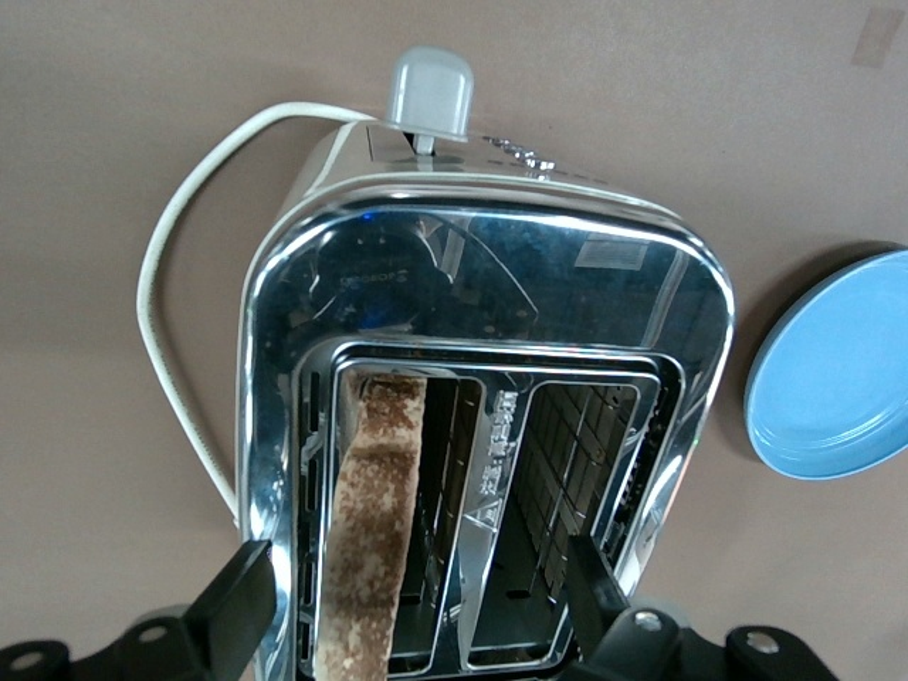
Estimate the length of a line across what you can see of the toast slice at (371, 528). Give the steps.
Actual size ≈ 2.0 cm
Opposite edges: (330, 524), (410, 533)
Apparent size = sqrt((410 - 330)^2 + (533 - 524)^2) = 81 px
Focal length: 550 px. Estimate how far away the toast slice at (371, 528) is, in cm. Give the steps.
Depth = focal length * actual size / apparent size = 550 * 2.0 / 81 = 13.6 cm
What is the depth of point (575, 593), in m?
0.138
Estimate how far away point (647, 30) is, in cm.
29.4
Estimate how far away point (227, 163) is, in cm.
28.6
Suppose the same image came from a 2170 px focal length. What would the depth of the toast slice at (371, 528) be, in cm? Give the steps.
Depth = focal length * actual size / apparent size = 2170 * 2.0 / 81 = 53.6 cm
